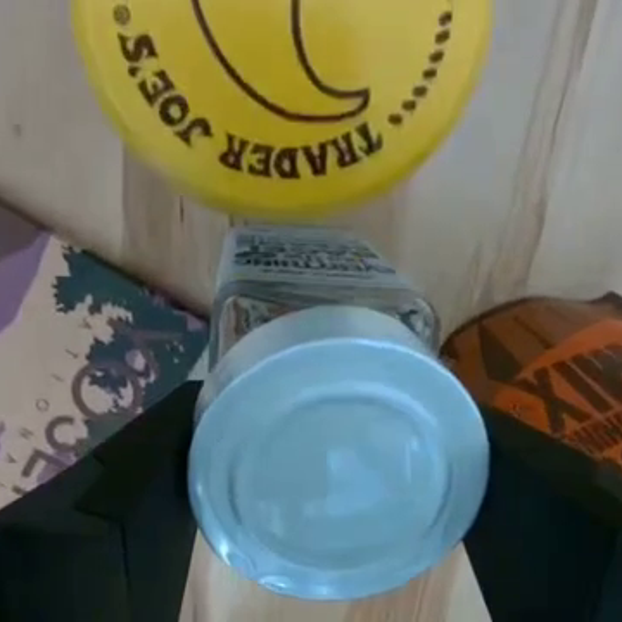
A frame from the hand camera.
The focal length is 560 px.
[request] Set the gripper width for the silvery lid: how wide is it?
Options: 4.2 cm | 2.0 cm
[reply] 4.2 cm
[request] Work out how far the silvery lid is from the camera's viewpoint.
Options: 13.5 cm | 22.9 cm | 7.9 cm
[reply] 7.9 cm
